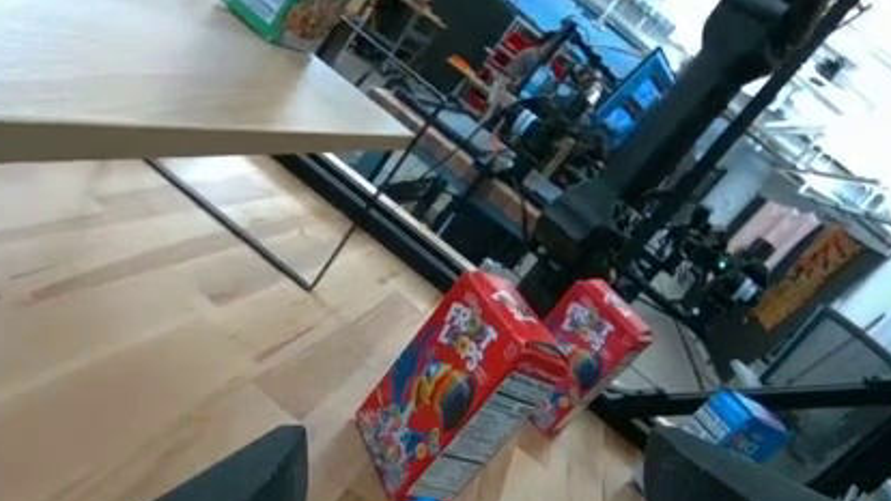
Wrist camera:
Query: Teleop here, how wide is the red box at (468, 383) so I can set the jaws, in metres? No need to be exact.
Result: roughly 0.08 m
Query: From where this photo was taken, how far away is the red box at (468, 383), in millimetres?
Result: roughly 376 mm
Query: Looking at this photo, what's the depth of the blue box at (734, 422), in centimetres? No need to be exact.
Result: roughly 60 cm
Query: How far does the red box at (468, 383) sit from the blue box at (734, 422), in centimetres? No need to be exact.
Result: roughly 34 cm
